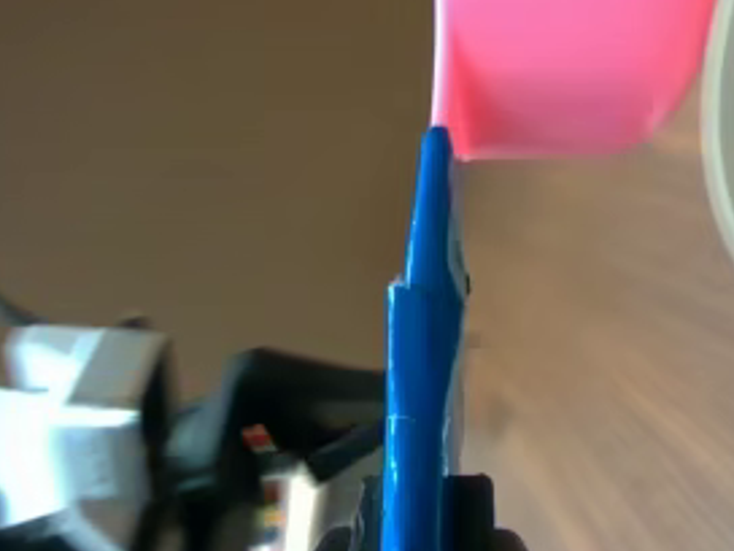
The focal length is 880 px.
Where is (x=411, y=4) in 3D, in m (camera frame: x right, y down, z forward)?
(0.049, -0.291, 0.929)

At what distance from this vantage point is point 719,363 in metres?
0.43

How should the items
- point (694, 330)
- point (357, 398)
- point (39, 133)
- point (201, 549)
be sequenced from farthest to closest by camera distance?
point (39, 133) > point (694, 330) > point (357, 398) > point (201, 549)

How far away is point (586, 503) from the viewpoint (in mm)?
561

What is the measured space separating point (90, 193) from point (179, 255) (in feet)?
0.38

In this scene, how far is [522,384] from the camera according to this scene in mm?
686

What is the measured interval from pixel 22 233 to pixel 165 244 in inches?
5.92

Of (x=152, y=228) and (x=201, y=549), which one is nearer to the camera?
(x=201, y=549)

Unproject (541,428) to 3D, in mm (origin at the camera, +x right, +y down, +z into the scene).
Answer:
(130, 112, 642)

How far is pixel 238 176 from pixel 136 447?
71.1cm

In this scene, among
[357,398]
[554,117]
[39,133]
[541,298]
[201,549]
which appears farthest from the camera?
[39,133]

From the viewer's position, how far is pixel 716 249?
0.44 metres

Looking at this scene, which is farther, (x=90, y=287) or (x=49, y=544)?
(x=90, y=287)

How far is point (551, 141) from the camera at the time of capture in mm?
127

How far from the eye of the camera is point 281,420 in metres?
0.35

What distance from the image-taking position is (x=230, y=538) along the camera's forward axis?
0.32 meters

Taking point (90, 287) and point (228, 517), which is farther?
point (90, 287)

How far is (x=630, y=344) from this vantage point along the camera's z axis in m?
0.53

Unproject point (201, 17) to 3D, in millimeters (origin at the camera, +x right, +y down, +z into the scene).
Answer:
(-170, -268, 915)

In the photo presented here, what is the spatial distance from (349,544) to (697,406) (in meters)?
0.40

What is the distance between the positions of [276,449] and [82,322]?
695 millimetres

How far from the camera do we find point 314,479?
0.37 m

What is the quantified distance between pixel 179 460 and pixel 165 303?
70.0 centimetres
